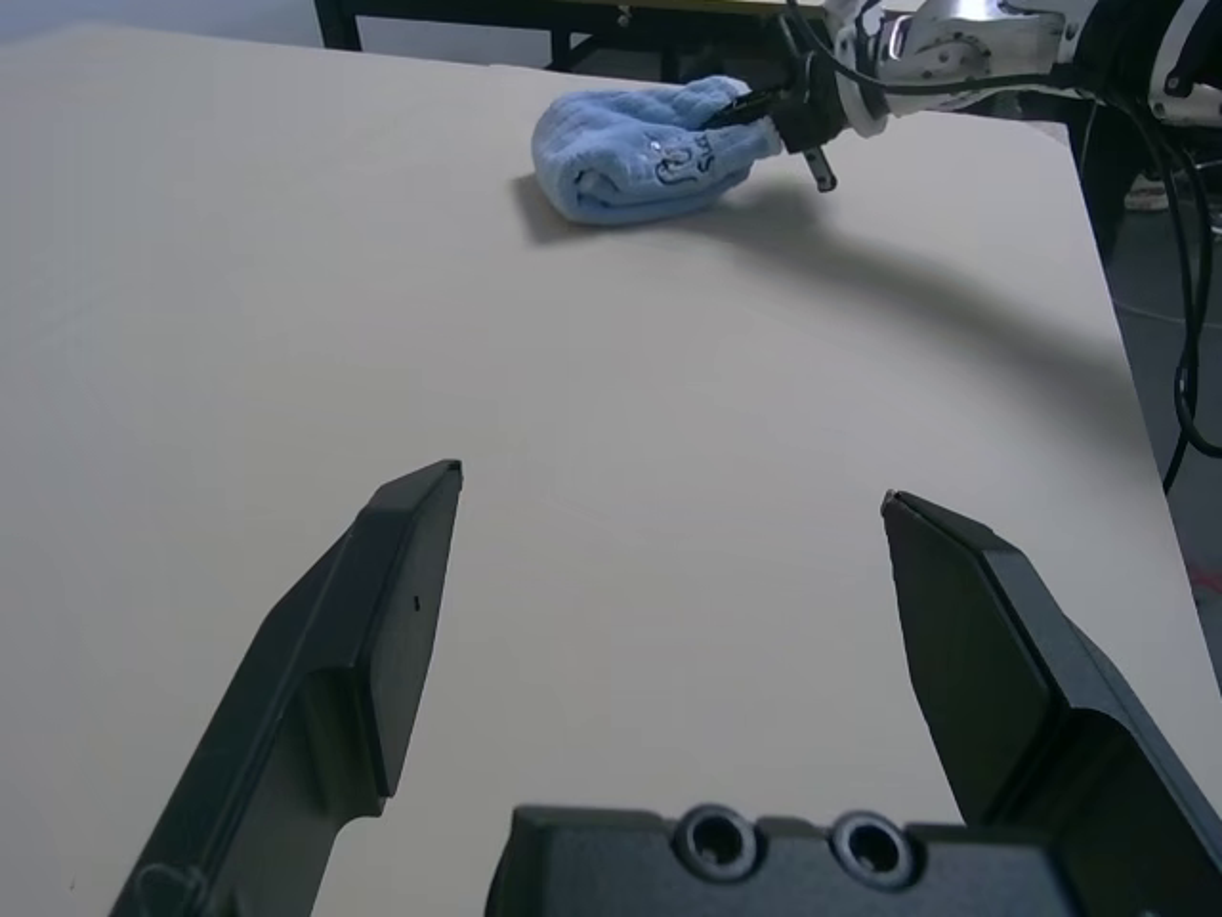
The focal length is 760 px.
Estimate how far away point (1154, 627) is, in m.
0.267
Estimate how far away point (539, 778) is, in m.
0.234
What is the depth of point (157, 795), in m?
0.229
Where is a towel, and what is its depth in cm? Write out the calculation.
Position in the image: (642, 153)
Opposite edges: (534, 166), (779, 138)
Size in pixels = sqrt((779 - 534)^2 + (166 - 138)^2) = 247 px
Actual size ≈ 16.4 cm
Depth = focal length * actual size / size in pixels = 760 * 16.4 / 247 = 50.5 cm
